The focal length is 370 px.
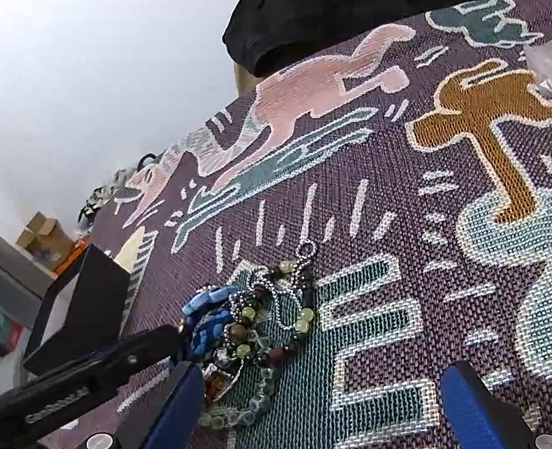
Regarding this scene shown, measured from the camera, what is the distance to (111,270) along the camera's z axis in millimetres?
369

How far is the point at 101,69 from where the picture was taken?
1.631 metres

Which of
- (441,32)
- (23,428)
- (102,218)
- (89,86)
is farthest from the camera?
(89,86)

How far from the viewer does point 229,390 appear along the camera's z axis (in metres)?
0.200

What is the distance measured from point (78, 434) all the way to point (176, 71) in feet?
5.564

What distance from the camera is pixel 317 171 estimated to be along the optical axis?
30.3 centimetres

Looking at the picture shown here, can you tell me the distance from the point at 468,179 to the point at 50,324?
0.432 m

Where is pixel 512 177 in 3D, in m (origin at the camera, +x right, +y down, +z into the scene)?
(0.134, -0.031, 0.183)

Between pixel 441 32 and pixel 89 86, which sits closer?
pixel 441 32

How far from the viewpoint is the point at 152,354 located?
0.200 metres

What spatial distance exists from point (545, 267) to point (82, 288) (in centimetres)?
35.8

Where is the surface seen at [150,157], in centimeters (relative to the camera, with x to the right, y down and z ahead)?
(-67.4, -36.5, 190.8)

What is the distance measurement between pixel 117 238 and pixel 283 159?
0.301 m

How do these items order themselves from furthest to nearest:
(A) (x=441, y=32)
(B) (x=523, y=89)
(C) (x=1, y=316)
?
(C) (x=1, y=316), (A) (x=441, y=32), (B) (x=523, y=89)

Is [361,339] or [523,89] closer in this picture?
[361,339]

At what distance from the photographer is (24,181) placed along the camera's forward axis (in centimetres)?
209.4

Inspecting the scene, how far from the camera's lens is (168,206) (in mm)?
464

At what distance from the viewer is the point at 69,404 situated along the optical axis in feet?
0.446

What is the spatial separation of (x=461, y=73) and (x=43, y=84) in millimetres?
2097

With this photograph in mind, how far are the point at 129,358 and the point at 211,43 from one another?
1.665m

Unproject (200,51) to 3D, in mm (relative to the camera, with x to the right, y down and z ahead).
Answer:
(-364, -808, 1592)

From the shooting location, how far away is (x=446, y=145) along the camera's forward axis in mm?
236

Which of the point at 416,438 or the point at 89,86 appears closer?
the point at 416,438
